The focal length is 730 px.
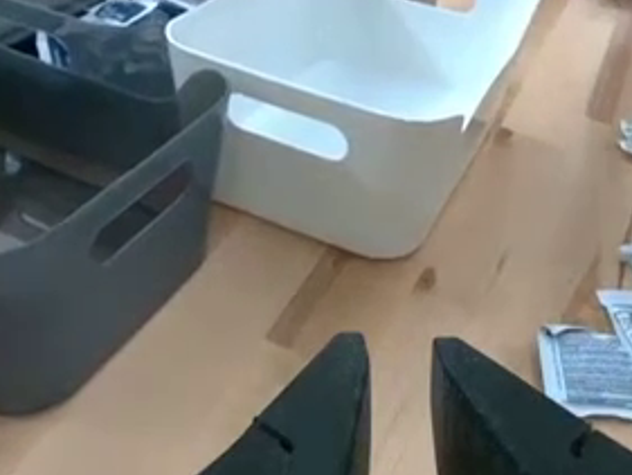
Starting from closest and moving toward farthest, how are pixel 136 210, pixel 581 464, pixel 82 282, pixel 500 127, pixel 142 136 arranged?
pixel 581 464 < pixel 82 282 < pixel 136 210 < pixel 142 136 < pixel 500 127

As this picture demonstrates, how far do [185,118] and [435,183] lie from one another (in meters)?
0.11

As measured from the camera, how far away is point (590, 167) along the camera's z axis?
0.43 meters

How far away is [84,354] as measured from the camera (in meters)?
0.27

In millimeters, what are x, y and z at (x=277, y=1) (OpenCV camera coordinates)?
(-21, -134, 413)

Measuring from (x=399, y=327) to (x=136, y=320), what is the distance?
0.11m

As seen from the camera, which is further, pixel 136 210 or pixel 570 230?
pixel 570 230

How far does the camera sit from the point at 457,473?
0.09 meters

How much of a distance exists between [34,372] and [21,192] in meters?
0.14

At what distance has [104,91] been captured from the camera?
336 millimetres

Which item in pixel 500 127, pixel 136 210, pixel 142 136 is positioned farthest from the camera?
pixel 500 127

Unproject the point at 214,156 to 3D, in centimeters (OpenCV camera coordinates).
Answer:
(-4.2, -3.4, 30.3)

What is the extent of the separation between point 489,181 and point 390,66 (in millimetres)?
120

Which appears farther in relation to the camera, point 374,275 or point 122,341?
point 374,275

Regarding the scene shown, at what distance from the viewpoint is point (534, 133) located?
1.481 ft

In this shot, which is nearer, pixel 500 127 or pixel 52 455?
pixel 52 455

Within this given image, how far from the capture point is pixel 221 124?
30.1 cm

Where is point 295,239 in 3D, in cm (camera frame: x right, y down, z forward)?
(-0.9, 0.1, 35.1)

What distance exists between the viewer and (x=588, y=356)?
0.31 metres

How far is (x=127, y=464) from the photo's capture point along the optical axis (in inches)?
9.93

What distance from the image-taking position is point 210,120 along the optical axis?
0.28 meters

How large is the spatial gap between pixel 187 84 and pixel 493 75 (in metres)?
0.14

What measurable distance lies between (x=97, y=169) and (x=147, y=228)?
0.11 meters
